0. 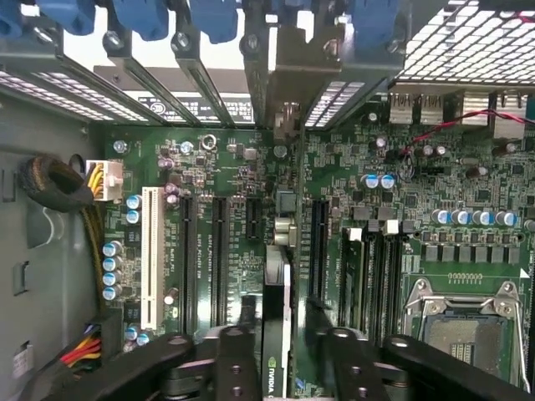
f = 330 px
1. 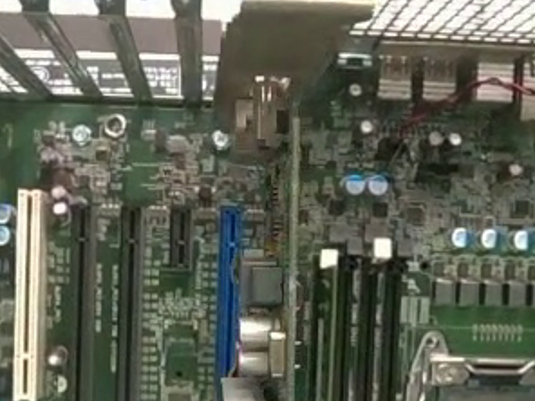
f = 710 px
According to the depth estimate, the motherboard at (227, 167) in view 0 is 206mm from the camera.
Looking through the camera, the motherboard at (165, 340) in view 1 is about 294mm away.
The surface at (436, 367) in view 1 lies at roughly 300mm from the camera.
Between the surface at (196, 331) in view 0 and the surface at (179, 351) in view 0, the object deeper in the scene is the surface at (196, 331) in view 0.
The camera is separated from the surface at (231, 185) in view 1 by 303mm.
